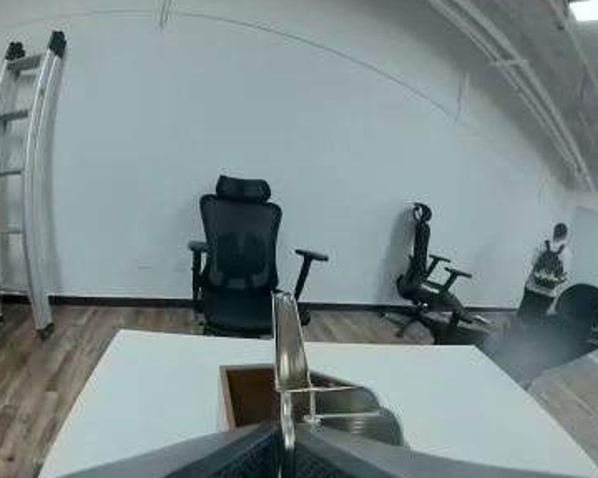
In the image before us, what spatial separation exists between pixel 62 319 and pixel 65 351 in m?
1.452

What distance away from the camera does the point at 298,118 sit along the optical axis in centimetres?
649.7

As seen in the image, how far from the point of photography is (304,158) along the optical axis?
679.3 centimetres

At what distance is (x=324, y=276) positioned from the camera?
7.777 meters

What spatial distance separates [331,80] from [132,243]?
6.614 m

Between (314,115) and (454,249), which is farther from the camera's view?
(454,249)

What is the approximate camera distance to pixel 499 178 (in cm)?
957.2

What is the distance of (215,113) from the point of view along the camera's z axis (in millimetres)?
5806

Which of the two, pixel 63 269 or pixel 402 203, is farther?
pixel 402 203

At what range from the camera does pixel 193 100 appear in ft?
18.272

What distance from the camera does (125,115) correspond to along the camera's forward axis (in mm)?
5086

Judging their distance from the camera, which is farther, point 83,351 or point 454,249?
point 454,249

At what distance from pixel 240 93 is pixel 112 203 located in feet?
13.156

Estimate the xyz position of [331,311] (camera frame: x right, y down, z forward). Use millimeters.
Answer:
(1040, 2220, 7582)

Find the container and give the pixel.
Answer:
(241, 384)

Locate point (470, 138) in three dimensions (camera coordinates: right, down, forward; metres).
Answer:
(6.266, -4.010, 8.583)

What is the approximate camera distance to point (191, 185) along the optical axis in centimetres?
597.5

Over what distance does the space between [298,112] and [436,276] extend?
7251 millimetres
